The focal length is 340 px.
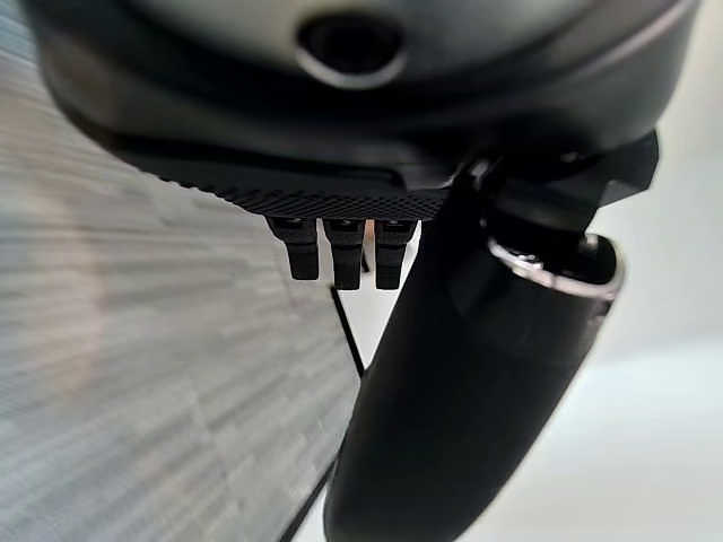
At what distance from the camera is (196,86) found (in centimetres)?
4.9

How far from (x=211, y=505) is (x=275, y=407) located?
1.004 feet

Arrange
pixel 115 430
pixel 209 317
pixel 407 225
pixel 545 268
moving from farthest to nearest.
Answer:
pixel 209 317
pixel 115 430
pixel 407 225
pixel 545 268

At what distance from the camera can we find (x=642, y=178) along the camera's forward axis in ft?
0.221

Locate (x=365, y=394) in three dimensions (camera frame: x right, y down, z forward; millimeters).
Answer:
(-3, 29, 91)

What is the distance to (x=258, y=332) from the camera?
106.7 cm

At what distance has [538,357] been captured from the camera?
2.43 inches

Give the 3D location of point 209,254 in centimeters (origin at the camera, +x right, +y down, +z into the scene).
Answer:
(-47.4, -8.3, 96.9)

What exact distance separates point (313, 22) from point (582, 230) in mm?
57

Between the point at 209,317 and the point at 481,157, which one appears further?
the point at 209,317

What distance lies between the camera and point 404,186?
7.1 centimetres

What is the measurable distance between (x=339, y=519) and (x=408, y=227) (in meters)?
0.105

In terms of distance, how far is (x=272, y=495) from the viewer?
3.058 ft

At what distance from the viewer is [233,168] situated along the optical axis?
0.063 meters

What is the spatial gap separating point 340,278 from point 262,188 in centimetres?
12.0

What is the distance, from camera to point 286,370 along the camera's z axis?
1.139 m

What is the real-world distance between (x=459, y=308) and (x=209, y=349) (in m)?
0.943

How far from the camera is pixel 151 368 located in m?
0.735

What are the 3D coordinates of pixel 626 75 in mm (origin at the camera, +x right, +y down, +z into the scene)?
(35, -29, 48)

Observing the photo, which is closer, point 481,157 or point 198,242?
point 481,157

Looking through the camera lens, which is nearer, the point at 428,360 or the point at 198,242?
the point at 428,360

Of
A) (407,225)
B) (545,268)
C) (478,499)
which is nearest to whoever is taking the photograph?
(545,268)

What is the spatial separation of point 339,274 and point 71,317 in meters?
0.704
